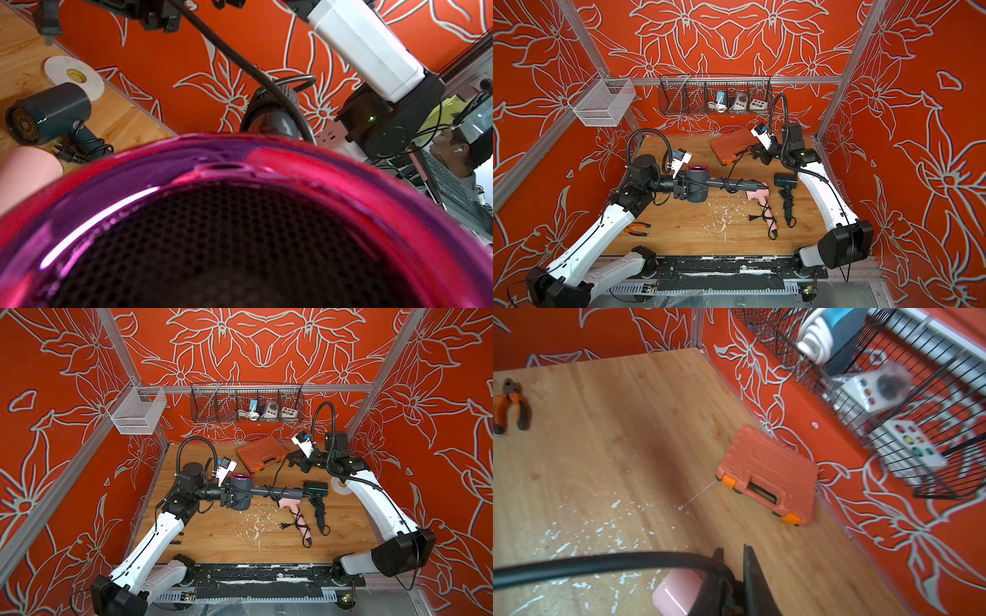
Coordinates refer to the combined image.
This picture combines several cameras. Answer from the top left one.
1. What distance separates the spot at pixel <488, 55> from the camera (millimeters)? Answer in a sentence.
Along the camera's viewing axis, the spot at pixel <488, 55> is 590 mm out.
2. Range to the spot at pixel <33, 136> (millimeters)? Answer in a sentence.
In this image, the depth of the spot at pixel <33, 136> is roughly 397 mm.
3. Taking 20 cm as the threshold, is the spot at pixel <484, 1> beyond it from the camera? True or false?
True
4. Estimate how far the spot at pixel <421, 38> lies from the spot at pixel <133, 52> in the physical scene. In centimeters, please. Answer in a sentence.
A string stretched from the spot at pixel <133, 52> to the spot at pixel <421, 38> would measure 62.7 cm.
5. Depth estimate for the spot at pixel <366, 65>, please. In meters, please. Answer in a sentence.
The range from the camera to the spot at pixel <366, 65> is 0.350 m.
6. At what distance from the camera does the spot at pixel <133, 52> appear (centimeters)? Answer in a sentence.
In camera coordinates, the spot at pixel <133, 52> has a depth of 64.1 cm.
